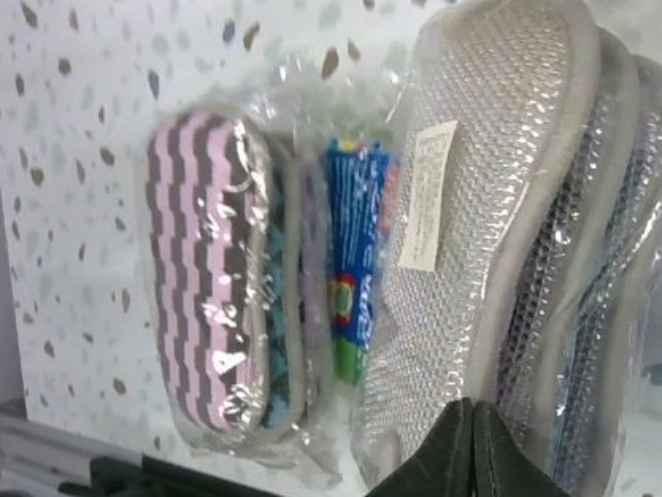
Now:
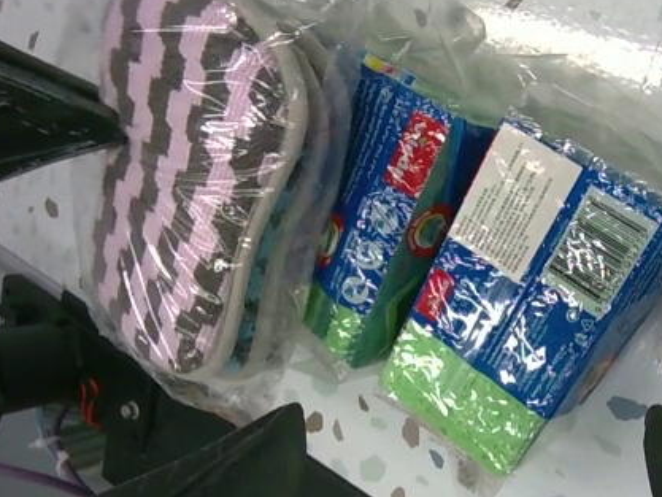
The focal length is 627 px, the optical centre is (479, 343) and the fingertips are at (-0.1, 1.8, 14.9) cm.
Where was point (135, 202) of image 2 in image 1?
[175, 292]
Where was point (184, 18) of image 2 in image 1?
[180, 131]
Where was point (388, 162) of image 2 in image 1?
[373, 216]
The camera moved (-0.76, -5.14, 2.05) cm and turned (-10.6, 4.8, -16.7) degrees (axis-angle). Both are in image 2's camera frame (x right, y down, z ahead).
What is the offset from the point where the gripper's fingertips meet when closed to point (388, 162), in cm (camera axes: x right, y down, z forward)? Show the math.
Same point in image 1: (373, 216)
Lens distortion: small
Without the rotation = (373, 216) rotated by (10.6, -4.8, 16.7) degrees = (373, 52)
Disparity in y = 52 - 162 = -110 px
Pixels from centre = 52 - 343 = -291 px
Depth = (focal length * move down - pixels from centre * move ahead) / disparity = (627 * (-5.14) - (-291) * 2.05) / (-110) = (-3222.78 - (-596.55)) / (-110) = -2626.23 / (-110) = 23.9 cm
Right of the camera = (x - centre x) * depth / focal length = (388 - 479) * 23.9 / 627 = -3.5 cm
Down from the camera = (y - centre y) * depth / focal length = (162 - 343) * 23.9 / 627 = -6.9 cm
Offset = (right, down, depth) - fingertips = (-3.5, -6.9, 23.9) - (-0.1, 1.8, 14.9) = (-3.4, -8.7, 9.0) cm
Between the fingers? no
